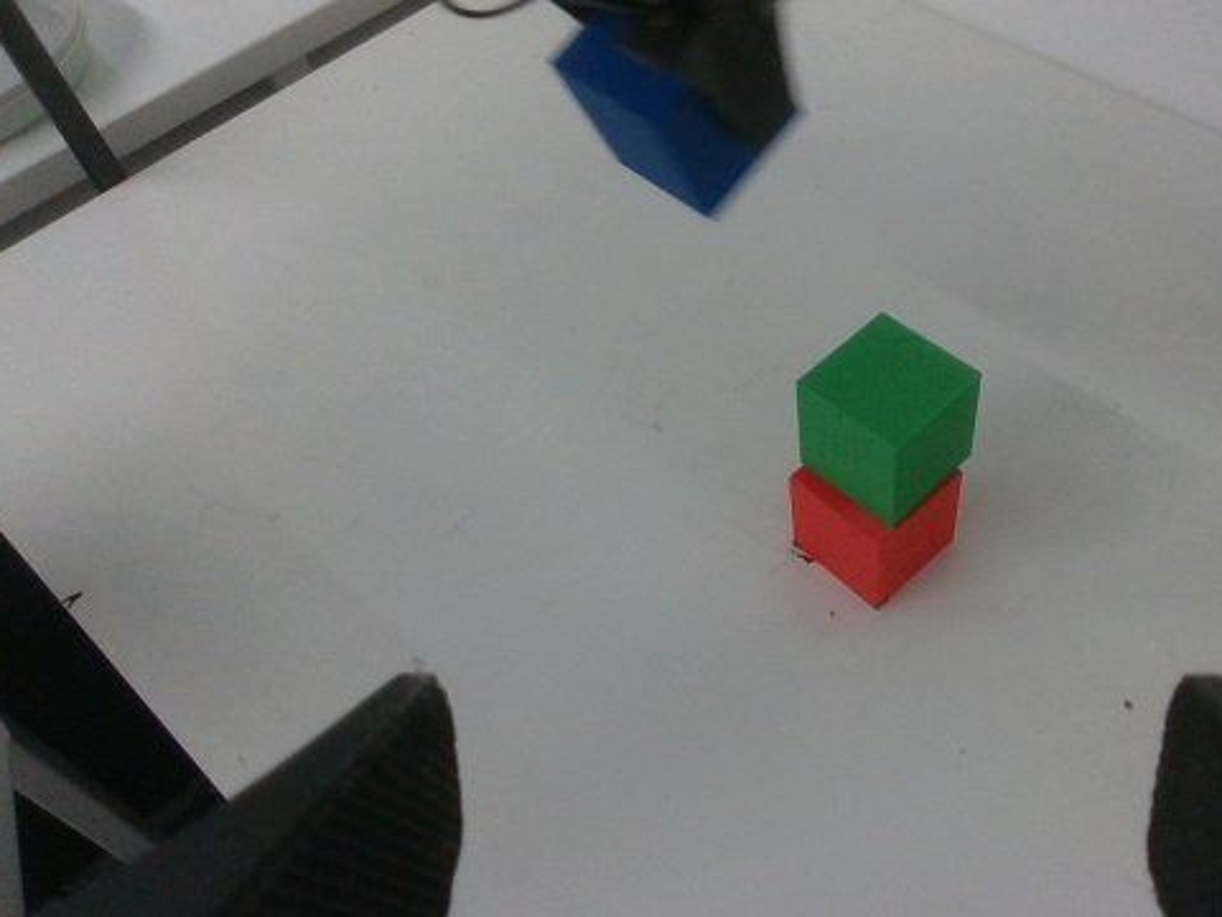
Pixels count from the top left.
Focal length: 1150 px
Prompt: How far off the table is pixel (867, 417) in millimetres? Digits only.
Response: 108

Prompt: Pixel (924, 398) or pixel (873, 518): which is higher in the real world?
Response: pixel (924, 398)

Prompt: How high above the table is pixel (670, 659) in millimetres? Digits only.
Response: 0

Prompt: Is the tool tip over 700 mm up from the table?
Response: no

